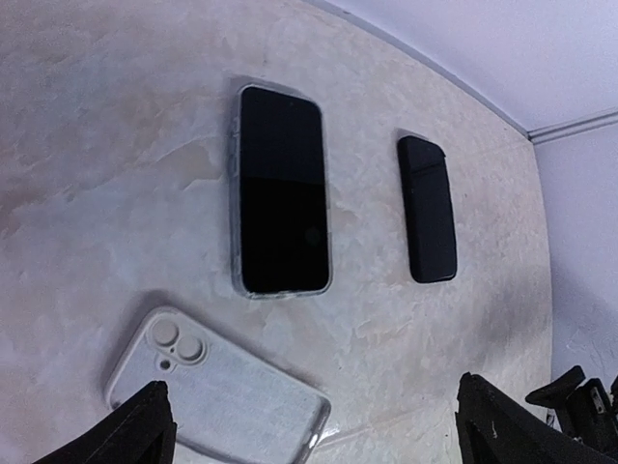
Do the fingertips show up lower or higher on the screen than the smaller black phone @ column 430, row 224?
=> lower
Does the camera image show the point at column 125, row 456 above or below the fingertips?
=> below
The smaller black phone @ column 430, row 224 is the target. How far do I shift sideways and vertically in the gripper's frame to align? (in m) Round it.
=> 0.12 m right, 0.05 m down
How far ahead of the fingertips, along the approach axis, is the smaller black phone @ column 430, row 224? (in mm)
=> 238 mm
